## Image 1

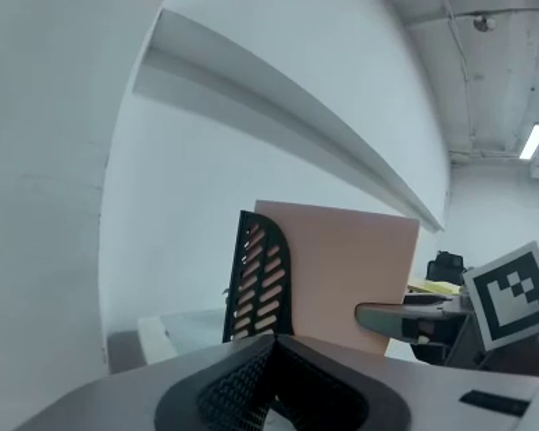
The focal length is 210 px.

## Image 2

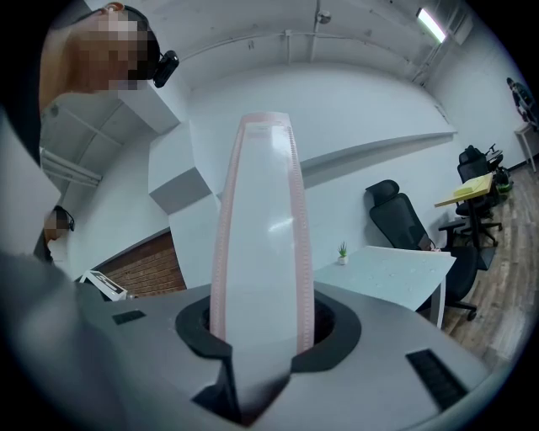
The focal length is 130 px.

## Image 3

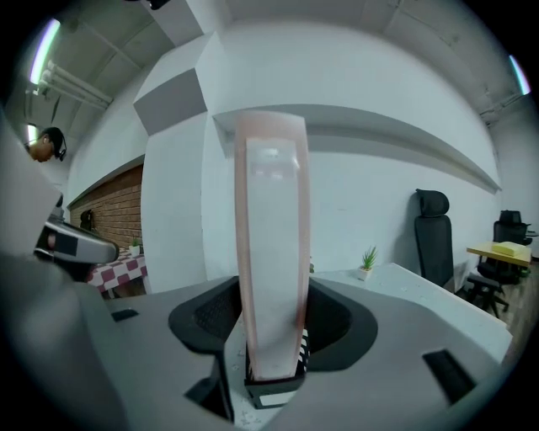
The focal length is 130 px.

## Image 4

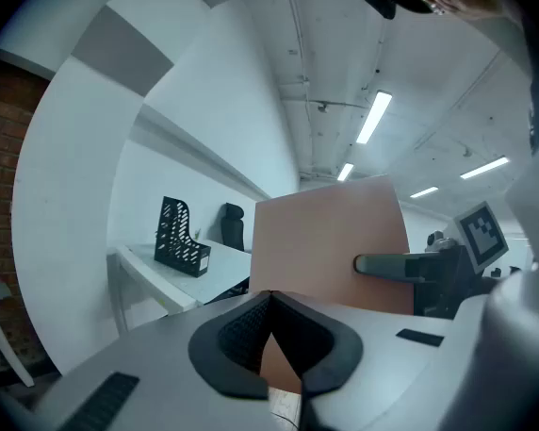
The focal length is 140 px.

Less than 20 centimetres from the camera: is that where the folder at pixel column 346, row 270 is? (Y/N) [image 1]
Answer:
N
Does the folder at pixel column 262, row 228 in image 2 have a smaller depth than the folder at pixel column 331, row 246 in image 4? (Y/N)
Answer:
Y
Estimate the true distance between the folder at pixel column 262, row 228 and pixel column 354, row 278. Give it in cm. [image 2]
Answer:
66.0 centimetres
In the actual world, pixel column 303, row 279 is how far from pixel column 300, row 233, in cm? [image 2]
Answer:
2.7 centimetres
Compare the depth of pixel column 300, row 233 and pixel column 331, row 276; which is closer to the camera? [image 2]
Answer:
pixel column 300, row 233
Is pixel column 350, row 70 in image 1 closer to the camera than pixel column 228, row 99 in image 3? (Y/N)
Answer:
N
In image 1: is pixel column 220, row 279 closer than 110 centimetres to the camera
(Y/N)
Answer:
Y
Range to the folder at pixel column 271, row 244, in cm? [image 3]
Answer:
7.0 centimetres
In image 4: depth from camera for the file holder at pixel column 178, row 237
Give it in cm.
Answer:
56.7 centimetres
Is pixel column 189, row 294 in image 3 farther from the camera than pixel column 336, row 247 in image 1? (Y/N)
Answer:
N
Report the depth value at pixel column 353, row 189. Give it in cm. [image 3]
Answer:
56.4 centimetres
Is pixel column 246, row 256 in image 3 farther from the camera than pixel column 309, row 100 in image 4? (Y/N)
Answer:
N
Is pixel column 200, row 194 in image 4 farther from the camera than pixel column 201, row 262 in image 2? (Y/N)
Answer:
Y
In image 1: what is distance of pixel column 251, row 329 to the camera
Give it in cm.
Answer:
31.1 centimetres
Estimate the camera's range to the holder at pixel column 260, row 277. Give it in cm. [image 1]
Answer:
31.3 centimetres
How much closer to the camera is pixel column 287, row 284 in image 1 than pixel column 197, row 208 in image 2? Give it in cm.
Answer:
51.1 centimetres
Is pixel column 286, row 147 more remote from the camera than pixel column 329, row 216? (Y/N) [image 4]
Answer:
Y
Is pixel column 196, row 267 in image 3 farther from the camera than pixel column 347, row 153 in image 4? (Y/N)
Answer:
N
